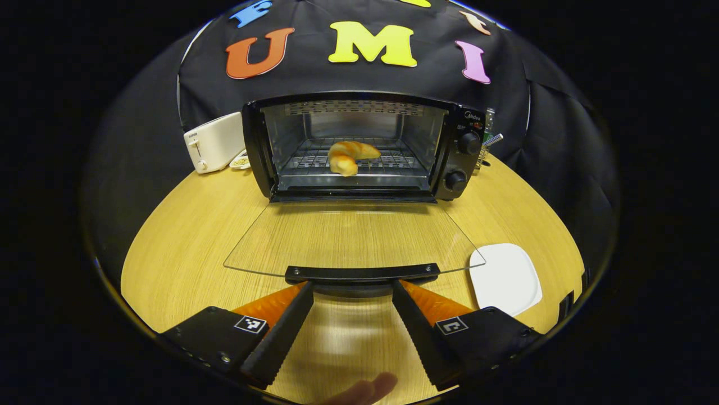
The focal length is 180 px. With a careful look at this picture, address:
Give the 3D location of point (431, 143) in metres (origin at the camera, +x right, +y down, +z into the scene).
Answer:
(0.114, -0.110, 0.242)

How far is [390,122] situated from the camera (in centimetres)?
38.8

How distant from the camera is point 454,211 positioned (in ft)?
0.910

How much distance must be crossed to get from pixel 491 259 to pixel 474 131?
20.3cm

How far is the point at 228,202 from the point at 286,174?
0.149 meters

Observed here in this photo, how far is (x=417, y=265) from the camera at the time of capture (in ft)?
0.508

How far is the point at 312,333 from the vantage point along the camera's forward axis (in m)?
0.133

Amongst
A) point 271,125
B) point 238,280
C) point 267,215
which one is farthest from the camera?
point 267,215

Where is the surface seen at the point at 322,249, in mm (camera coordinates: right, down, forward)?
(-45, 62, 220)

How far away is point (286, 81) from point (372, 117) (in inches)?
16.47

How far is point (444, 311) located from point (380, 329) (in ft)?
0.303

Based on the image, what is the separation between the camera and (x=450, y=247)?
0.220 metres

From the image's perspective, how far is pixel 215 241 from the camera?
0.215m

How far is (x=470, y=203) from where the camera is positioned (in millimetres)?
296

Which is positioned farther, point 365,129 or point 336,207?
point 365,129

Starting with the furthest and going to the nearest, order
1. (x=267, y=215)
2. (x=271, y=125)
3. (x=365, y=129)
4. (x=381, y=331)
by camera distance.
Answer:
(x=365, y=129), (x=267, y=215), (x=271, y=125), (x=381, y=331)

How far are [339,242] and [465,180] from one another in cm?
21.6

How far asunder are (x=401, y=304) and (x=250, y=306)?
0.108 meters

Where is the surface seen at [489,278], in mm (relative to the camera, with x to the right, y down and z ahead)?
(169, 105, 165)

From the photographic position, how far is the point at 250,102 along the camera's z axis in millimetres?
163

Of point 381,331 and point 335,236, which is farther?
point 335,236

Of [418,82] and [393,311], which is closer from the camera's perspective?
[393,311]

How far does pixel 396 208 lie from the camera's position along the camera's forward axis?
0.929ft
